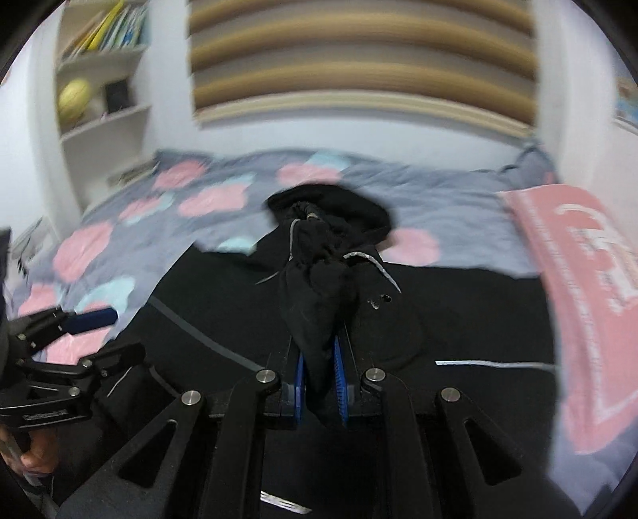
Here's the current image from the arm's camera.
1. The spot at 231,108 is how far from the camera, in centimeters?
Depth: 85.4 cm.
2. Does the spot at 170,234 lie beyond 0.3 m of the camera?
yes
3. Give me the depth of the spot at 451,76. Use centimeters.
Depth: 60.2 cm.
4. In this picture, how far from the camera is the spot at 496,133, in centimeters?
Maybe 65.3 cm.
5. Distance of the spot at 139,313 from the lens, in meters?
0.338 m or so.
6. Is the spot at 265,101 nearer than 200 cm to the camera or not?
yes
